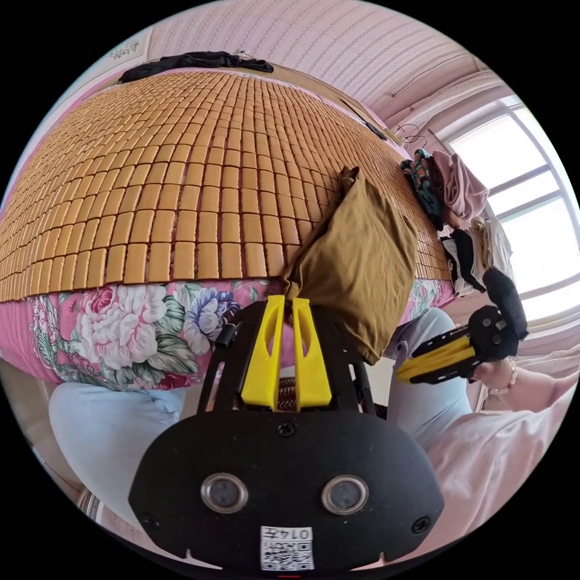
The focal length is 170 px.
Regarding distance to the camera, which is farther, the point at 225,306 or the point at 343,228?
the point at 343,228

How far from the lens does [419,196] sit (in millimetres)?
636

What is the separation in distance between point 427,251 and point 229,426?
30.23 inches

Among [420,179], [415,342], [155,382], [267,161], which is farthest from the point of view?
[420,179]

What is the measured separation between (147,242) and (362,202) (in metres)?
0.387

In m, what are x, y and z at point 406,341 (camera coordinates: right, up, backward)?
(0.367, -0.147, -0.465)

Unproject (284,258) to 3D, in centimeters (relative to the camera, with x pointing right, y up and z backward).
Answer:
(-1.1, 5.2, -23.3)

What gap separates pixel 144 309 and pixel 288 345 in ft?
0.584

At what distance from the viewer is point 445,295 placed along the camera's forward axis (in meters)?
0.598

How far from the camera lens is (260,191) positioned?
0.239m

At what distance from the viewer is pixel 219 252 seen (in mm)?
195

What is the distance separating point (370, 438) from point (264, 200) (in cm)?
28.4

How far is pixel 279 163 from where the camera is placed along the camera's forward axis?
0.873 ft

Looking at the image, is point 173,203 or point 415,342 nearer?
point 173,203

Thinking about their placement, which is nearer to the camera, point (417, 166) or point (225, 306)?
point (225, 306)

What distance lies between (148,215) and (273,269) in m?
0.182

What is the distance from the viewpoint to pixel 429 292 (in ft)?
1.568

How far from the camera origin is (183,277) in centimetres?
16.9

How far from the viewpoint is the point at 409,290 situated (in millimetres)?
339

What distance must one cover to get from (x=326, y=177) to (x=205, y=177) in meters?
0.261

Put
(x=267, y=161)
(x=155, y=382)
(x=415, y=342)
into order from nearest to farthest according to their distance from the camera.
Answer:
(x=155, y=382)
(x=267, y=161)
(x=415, y=342)

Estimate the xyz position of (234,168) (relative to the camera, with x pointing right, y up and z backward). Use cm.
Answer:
(-9.5, 20.9, -22.3)

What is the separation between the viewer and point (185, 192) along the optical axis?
0.182m
